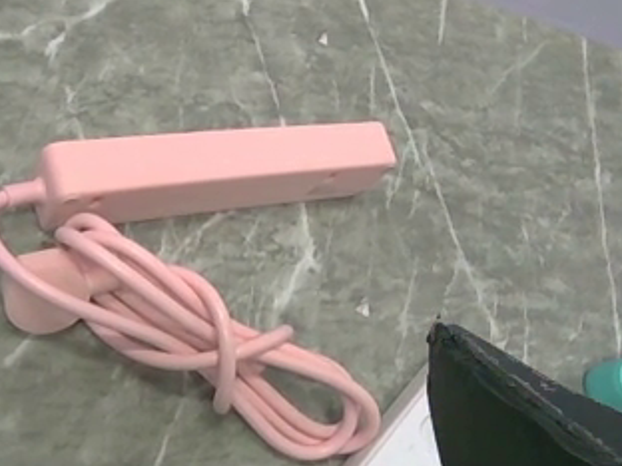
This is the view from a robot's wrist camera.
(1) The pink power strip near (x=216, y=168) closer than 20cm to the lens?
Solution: no
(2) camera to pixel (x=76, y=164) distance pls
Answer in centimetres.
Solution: around 34.1cm
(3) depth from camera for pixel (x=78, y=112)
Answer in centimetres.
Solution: around 40.5cm
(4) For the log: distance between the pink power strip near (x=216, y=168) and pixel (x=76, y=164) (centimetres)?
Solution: around 6.9cm
